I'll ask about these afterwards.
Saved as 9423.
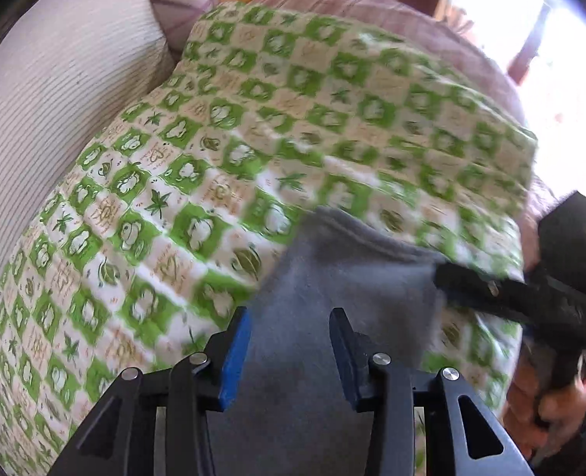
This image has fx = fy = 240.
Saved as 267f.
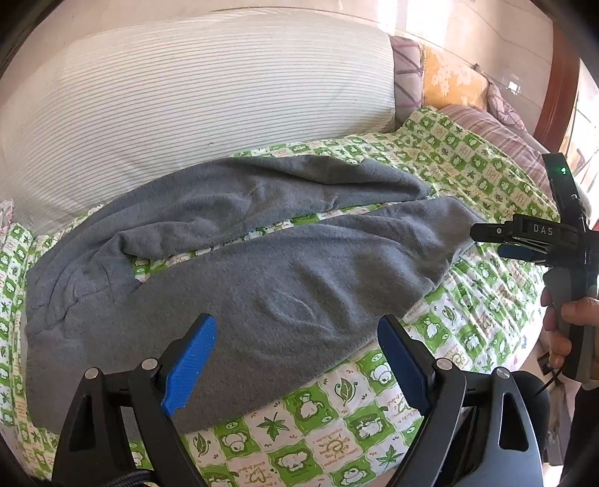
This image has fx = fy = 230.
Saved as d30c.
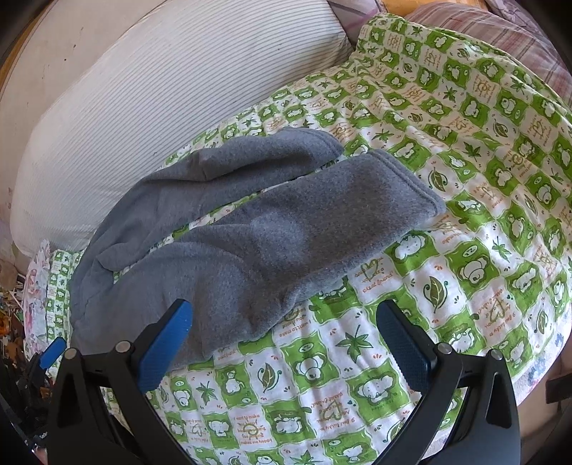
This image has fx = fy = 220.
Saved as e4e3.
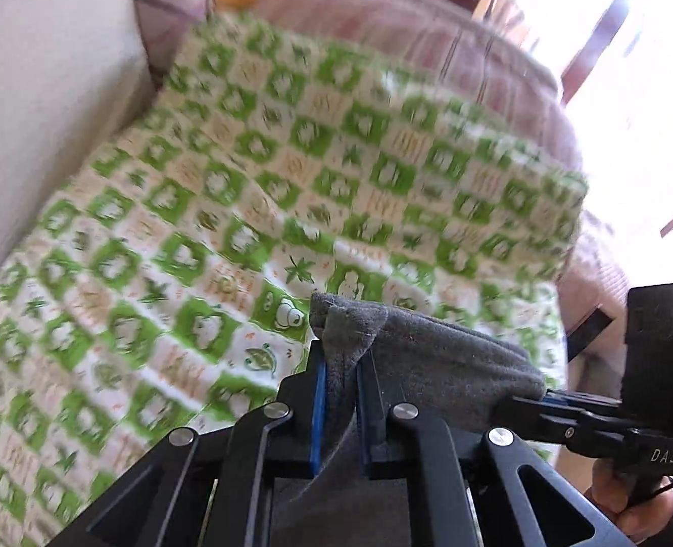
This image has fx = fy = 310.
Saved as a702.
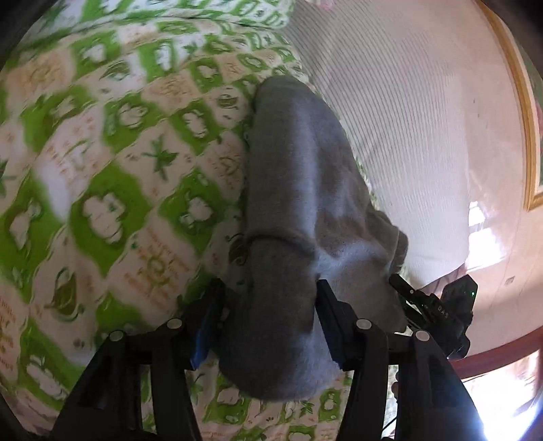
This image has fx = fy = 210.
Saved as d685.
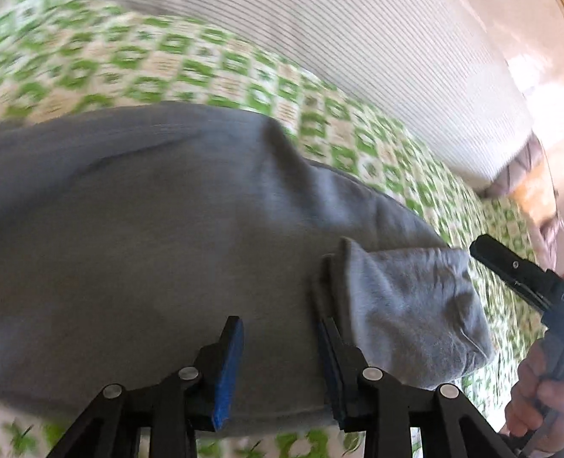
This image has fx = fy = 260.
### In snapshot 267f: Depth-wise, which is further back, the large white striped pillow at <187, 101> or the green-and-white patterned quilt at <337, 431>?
The large white striped pillow.

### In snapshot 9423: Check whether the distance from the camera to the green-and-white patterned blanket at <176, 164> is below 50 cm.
Yep.

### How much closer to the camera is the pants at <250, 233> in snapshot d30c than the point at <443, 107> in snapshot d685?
20.5 cm.

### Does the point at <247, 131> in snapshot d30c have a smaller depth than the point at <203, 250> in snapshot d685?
Nope.

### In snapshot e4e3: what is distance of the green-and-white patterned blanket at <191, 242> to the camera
22.2 cm.

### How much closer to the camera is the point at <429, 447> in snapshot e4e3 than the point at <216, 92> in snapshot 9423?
24.2 cm.

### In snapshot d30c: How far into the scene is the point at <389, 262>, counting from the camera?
16.9 cm.

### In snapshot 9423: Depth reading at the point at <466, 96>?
22.9 cm.

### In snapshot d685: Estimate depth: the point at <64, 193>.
11.4 cm.

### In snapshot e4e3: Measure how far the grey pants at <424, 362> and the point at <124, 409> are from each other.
18.0 cm.

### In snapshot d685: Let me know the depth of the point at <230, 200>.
16.8 cm.

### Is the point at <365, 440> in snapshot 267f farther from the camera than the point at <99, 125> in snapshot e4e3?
Nope.

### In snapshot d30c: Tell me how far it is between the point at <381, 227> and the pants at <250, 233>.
12.4 cm.

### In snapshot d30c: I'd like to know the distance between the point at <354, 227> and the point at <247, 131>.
27.3 cm.

